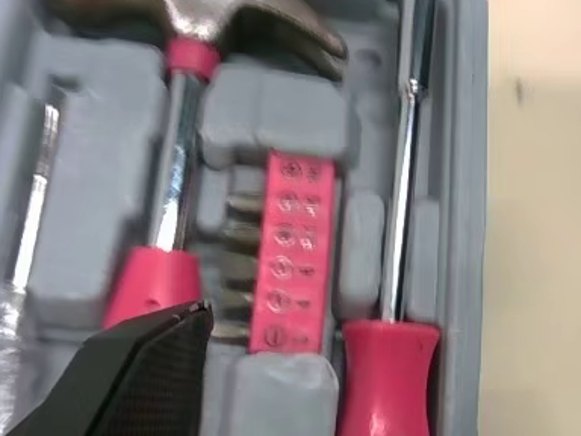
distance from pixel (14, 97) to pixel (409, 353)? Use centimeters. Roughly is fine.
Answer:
10 centimeters or so.
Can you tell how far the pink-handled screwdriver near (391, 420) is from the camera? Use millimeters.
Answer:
Estimated at 118 millimeters.
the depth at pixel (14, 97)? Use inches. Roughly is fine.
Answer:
6 inches.
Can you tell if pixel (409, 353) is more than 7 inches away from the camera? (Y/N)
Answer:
N.
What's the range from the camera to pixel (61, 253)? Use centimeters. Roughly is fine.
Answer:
13 centimeters, roughly.
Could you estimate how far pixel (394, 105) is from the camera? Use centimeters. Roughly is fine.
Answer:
Pixel (394, 105) sits about 15 centimeters away.
